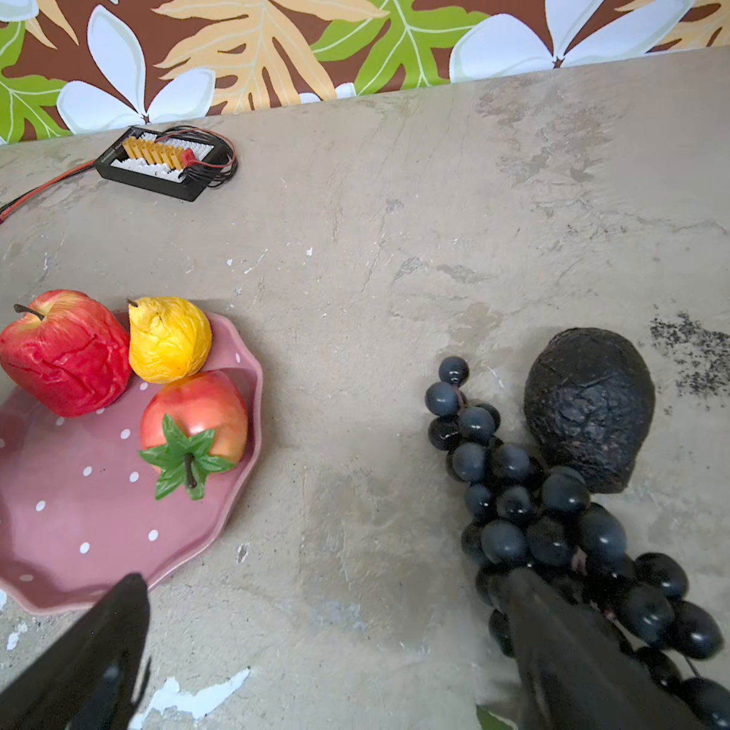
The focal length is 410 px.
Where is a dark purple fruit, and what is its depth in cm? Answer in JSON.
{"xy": [691, 634], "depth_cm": 14.6}
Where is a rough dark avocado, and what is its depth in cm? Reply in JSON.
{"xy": [590, 386], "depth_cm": 19.8}
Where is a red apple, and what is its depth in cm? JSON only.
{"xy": [63, 351], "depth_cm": 24.4}
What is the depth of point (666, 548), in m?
0.205
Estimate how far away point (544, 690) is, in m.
0.076
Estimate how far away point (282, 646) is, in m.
0.212
